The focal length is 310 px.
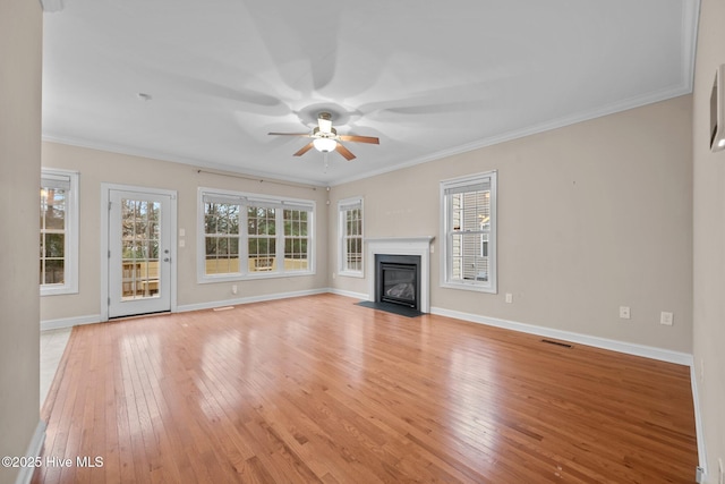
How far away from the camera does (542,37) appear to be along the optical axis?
232 centimetres

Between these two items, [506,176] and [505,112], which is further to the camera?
[506,176]

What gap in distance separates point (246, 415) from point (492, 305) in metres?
3.55

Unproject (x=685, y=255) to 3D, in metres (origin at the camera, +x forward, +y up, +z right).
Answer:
(2.97, -0.13, 3.13)

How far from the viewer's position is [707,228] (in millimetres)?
1715

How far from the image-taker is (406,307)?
5637 millimetres

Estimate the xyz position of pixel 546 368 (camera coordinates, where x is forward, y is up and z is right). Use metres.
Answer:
(2.92, -1.20, 1.75)

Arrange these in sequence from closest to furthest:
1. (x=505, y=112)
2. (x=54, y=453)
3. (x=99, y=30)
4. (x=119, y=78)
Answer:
(x=54, y=453)
(x=99, y=30)
(x=119, y=78)
(x=505, y=112)

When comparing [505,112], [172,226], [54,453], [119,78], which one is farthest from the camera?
[172,226]

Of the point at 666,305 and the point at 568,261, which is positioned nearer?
the point at 666,305

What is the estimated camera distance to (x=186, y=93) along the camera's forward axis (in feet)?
10.2

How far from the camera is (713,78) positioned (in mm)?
1413

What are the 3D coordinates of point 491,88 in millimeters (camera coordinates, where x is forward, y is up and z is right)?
(3047, 1516, 1275)

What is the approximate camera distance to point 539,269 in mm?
3965

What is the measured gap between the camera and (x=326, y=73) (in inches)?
108

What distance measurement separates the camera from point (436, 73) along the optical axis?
2762 mm

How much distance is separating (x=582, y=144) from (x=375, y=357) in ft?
11.2

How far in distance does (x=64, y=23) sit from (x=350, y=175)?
4889 millimetres

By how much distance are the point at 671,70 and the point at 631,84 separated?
0.27 metres

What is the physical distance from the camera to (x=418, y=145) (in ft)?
15.8

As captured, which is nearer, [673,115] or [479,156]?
[673,115]

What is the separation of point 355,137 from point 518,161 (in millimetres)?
2322

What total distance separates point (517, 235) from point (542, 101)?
1678 mm
